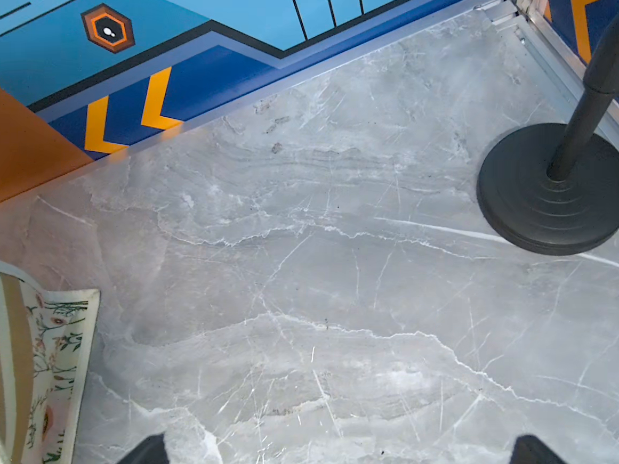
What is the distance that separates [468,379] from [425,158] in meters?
0.192

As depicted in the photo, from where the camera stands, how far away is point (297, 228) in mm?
354

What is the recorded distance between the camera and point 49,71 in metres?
0.422

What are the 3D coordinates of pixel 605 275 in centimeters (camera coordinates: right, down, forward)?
(22.5, 3.1, 25.1)

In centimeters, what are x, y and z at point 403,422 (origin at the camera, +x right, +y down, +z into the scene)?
(7.0, 13.2, 25.3)

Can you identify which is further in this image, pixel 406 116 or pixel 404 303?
pixel 406 116

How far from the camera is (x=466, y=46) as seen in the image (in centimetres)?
38.7

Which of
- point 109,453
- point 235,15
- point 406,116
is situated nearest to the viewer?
point 109,453

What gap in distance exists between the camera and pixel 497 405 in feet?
0.782

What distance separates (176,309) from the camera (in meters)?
0.358

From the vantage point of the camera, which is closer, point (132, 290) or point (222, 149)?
point (132, 290)

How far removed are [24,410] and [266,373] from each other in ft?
0.567

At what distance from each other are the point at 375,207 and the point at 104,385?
0.973 ft

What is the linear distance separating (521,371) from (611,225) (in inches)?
4.90

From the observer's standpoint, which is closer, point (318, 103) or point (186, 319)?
point (186, 319)

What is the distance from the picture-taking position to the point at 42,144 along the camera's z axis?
0.487m

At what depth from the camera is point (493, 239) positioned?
29.0 centimetres

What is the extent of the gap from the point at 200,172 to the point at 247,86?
0.428ft

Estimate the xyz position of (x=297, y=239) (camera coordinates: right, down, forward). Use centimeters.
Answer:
(-1.0, 0.7, 34.9)

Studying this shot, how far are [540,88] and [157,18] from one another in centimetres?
39.3

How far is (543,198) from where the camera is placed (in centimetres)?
27.1

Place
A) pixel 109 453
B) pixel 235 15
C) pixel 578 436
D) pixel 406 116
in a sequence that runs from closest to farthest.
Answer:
pixel 578 436, pixel 109 453, pixel 406 116, pixel 235 15

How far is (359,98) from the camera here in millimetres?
403
